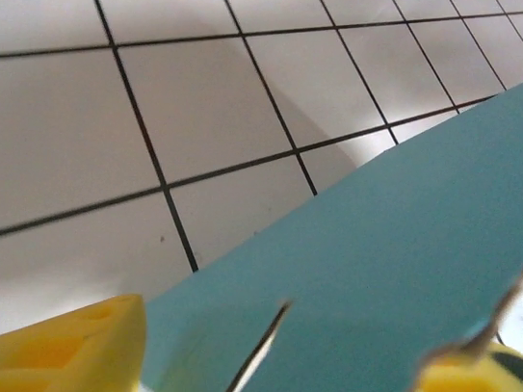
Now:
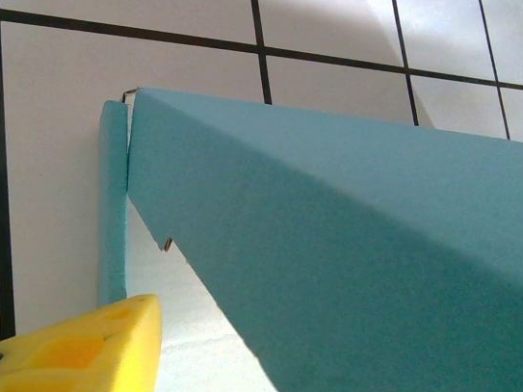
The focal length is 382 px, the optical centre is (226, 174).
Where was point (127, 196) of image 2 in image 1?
hidden
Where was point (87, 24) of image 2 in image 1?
[31, 223]
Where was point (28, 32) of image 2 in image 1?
out of view
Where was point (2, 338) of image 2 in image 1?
on the gripper
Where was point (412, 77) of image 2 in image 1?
[302, 154]
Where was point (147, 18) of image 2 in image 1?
[73, 200]
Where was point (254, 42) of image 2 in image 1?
[158, 184]
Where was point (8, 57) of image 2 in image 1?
out of view
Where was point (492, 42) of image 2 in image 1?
[375, 93]
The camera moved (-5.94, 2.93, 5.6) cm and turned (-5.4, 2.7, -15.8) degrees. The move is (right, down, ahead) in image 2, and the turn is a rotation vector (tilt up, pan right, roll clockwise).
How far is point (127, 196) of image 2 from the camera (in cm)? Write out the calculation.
Same point in image 1: hidden, so can't triangulate
Estimated depth ≈ 12.3 cm
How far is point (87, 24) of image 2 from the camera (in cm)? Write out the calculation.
Same point in image 1: (31, 223)
Lens distortion: small
Without the rotation = (31, 223) rotated by (5.4, -2.7, 15.8) degrees = (7, 129)
Shift in y = 129 - 24 = 105 px
Pixels from centre = 129 - 174 = -45 px
Depth = (focal length × move down - pixels from centre × move ahead) / shift = (382 × 2.93 - (-45) × 5.6) / 105 = (1119.26 - (-252)) / 105 = 1371.26 / 105 = 13.1 cm
